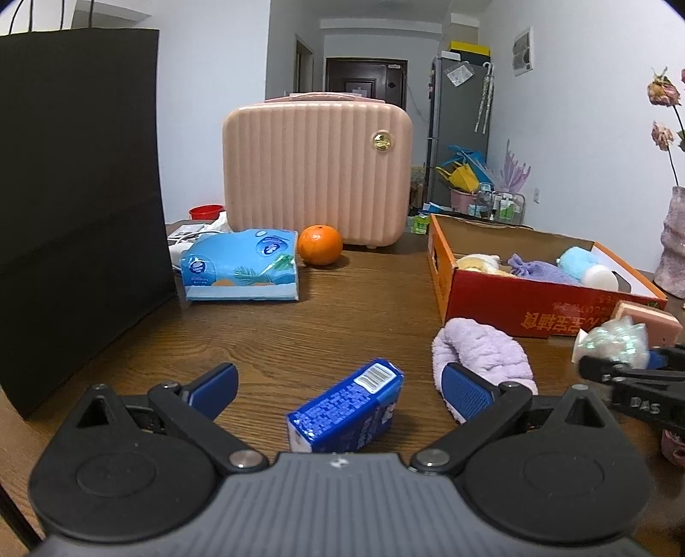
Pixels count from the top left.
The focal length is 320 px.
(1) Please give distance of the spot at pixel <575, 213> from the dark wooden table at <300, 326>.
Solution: 1519 millimeters
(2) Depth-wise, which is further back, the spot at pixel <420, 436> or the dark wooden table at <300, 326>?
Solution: The dark wooden table at <300, 326>
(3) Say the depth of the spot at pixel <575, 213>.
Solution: 1210 millimeters
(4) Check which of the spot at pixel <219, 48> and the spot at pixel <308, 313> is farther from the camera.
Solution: The spot at pixel <219, 48>
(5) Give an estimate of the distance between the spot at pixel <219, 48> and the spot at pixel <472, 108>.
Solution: 2366 millimeters
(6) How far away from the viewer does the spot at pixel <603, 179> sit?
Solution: 959 millimeters
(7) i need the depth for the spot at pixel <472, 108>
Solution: 2467 millimeters
